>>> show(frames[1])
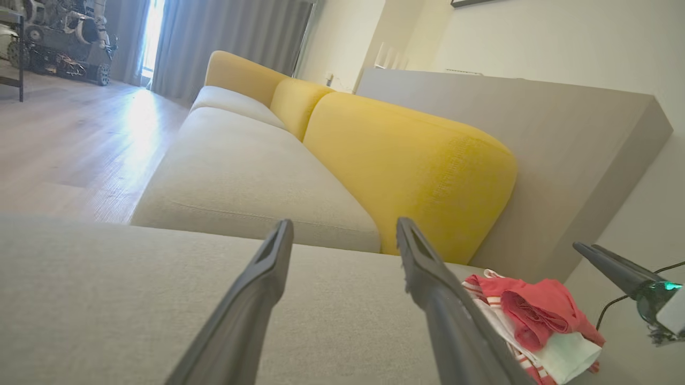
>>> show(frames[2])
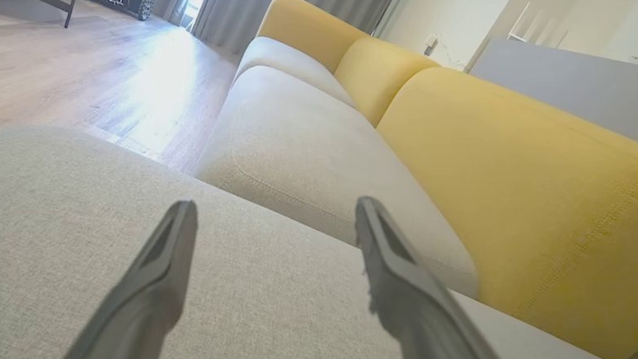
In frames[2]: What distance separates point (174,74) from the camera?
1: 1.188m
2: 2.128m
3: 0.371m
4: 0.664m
2
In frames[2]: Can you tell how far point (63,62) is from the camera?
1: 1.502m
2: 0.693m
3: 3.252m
1
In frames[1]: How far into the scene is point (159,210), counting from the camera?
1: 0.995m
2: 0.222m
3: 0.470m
3
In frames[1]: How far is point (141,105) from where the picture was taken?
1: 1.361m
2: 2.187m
2
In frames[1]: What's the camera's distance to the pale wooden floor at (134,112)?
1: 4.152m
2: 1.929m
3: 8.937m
2
